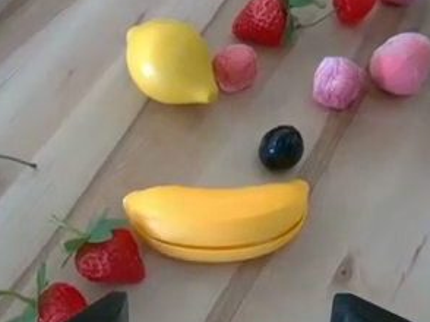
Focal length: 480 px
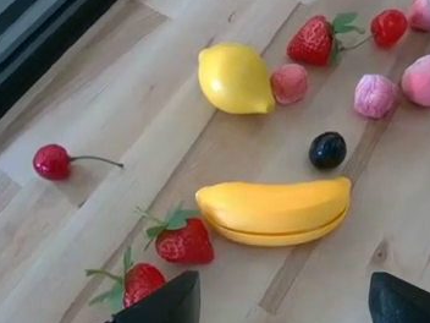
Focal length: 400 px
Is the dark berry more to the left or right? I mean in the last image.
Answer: right
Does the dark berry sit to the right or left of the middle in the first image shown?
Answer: right
